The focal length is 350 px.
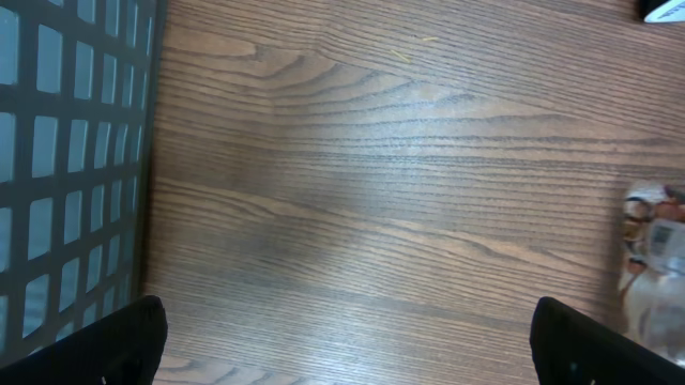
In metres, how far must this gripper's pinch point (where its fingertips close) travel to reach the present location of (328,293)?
0.227

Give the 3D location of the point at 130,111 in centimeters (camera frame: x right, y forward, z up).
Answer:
(-14.6, 23.5, 5.6)

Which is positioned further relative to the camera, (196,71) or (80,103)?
(196,71)

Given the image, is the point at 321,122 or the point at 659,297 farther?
the point at 659,297

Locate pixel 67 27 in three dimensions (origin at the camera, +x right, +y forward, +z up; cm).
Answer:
(-12.7, 15.8, 7.7)

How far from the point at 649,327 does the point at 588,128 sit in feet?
0.676

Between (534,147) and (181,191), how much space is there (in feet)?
1.016

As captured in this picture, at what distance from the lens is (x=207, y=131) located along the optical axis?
0.290 metres

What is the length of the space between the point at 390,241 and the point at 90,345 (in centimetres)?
25.9

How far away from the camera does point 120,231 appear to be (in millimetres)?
246

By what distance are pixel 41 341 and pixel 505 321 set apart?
343mm

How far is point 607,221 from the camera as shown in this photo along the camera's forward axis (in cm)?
31.7

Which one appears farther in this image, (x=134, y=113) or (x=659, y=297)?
(x=659, y=297)

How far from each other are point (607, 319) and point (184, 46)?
455mm

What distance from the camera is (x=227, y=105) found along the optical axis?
0.945 feet

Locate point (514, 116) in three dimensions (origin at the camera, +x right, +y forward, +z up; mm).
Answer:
(147, 300, 68)

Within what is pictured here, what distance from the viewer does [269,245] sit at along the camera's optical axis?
30.6 cm

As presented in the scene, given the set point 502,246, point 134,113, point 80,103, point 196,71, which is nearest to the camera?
point 80,103

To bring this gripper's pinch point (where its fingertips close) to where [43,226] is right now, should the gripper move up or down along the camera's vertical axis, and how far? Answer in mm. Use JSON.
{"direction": "up", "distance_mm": 19}

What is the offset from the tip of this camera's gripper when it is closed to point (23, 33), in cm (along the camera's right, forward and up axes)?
(-12.3, 3.8, 9.6)

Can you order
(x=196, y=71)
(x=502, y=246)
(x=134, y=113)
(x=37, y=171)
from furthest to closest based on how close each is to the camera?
1. (x=502, y=246)
2. (x=196, y=71)
3. (x=134, y=113)
4. (x=37, y=171)

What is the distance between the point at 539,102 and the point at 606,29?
0.082 metres

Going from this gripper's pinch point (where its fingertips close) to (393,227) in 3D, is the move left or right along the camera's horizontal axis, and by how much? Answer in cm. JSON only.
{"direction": "right", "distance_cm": 4.4}

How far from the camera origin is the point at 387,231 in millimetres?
309

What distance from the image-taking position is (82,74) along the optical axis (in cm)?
17.4

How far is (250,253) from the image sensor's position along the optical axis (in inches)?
12.07

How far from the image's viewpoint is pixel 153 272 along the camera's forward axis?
30.5 cm
